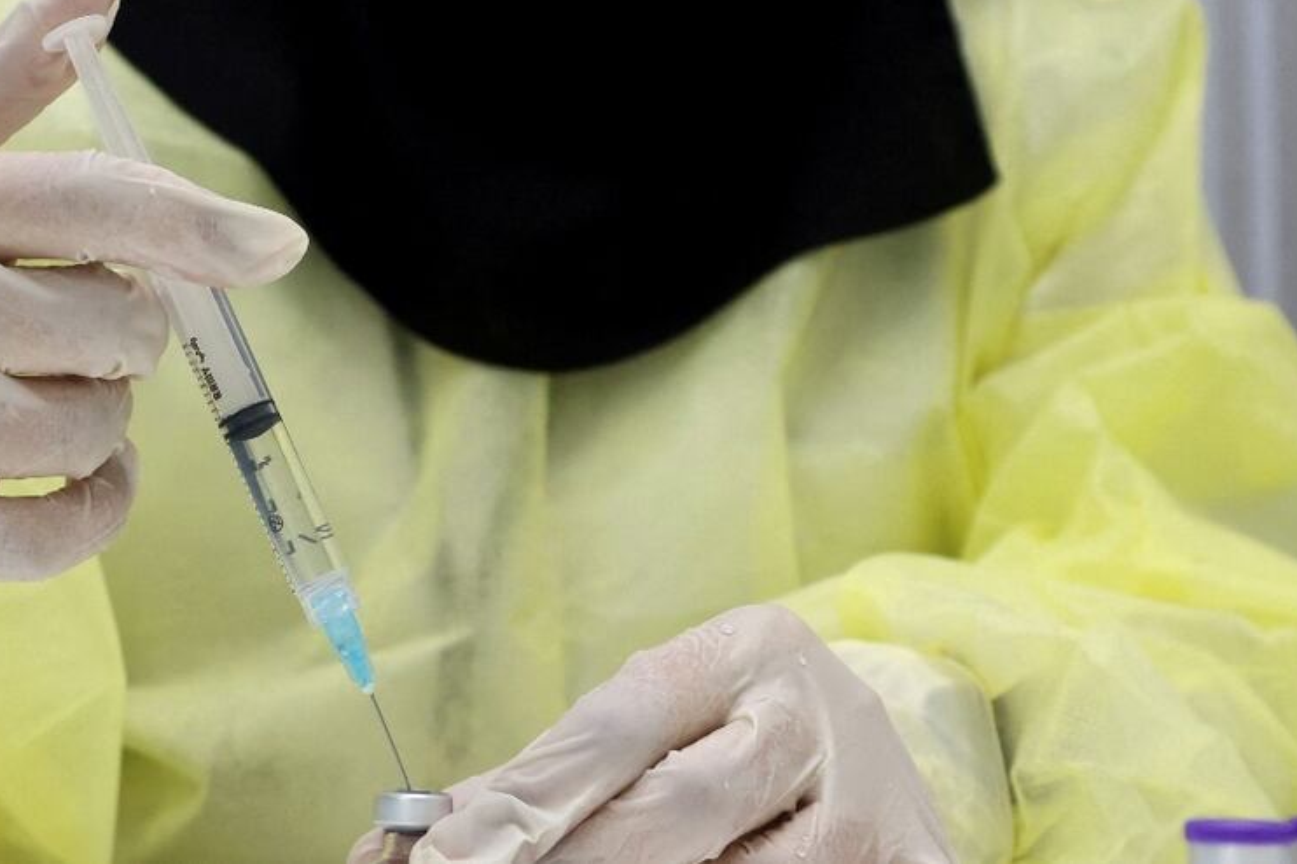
| the purple tube cap near (1241, 831) actual length (centimetres) | 1.6 |
| sensor-to-purple tube cap near (1241, 831) distance (centimetres) | 40.7 |
